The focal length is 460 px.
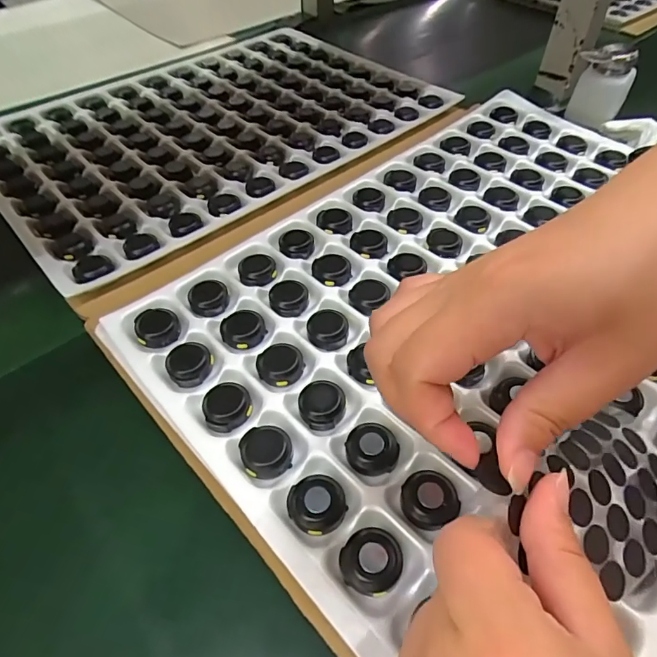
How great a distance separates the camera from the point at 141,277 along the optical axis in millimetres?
389

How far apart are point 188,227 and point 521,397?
0.339 metres

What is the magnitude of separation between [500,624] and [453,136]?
47.3 centimetres

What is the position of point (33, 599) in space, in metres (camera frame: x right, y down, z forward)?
(-0.150, 0.138, 0.234)

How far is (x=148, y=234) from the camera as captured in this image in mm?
411

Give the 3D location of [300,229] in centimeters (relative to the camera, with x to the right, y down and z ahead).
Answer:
(-2.4, -8.5, 39.3)

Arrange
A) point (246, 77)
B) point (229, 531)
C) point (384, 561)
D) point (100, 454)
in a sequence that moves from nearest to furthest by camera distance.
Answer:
point (384, 561) → point (229, 531) → point (100, 454) → point (246, 77)

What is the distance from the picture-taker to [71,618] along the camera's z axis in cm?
23.0

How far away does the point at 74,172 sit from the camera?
0.480 metres

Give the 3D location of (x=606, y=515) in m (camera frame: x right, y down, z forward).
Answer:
(0.110, 0.074, 0.182)

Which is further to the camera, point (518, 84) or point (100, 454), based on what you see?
point (518, 84)

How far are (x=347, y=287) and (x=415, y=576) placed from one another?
201mm

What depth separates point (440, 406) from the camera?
0.522ft

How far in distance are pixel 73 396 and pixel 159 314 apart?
0.078 meters

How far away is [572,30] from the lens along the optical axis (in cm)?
50.2

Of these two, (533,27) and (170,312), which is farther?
(533,27)

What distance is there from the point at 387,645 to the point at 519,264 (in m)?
0.173

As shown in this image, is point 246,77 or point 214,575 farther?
point 246,77

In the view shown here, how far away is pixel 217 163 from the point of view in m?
0.489

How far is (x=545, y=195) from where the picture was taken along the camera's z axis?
427mm

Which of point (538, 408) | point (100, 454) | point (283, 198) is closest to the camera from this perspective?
point (538, 408)

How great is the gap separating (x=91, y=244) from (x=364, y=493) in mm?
324

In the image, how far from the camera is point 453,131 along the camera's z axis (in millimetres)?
492
